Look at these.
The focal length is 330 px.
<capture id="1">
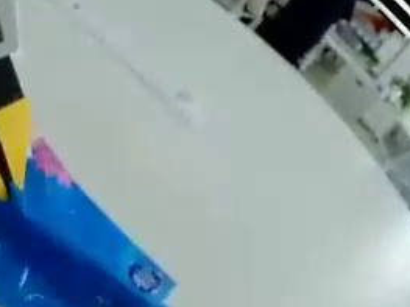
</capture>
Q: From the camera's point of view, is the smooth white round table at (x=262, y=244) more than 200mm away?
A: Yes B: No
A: A
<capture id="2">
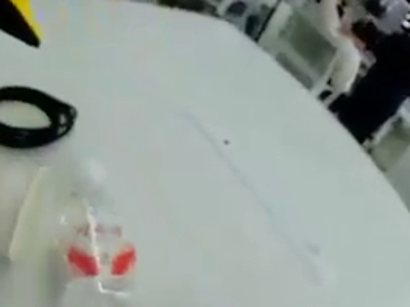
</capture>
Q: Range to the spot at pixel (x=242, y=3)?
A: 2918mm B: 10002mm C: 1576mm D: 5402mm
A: A
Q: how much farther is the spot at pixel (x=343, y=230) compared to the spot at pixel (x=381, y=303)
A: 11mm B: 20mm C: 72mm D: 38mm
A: C
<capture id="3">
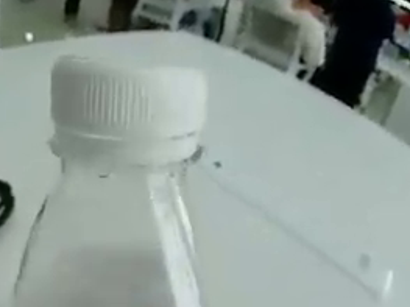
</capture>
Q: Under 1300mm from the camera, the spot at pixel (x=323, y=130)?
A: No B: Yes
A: B
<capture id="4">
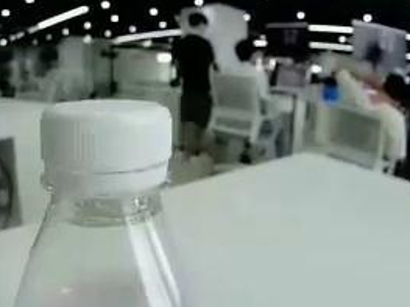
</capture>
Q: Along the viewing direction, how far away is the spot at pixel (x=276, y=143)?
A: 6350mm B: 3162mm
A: B
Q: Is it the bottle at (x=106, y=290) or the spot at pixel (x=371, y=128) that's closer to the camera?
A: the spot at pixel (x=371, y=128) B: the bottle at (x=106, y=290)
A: B
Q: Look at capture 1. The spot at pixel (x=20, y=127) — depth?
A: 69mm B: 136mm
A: B
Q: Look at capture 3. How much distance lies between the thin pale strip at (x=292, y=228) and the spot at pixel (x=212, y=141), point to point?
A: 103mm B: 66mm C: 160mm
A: C
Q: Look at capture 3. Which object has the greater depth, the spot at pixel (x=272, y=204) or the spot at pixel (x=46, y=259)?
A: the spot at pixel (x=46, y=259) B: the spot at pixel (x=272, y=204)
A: B
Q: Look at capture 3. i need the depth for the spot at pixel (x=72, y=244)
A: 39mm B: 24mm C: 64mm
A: C
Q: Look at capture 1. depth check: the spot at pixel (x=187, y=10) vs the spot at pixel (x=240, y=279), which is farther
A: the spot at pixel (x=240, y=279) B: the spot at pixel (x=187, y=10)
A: B
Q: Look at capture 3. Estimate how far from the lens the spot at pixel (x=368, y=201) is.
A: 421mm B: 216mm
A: A
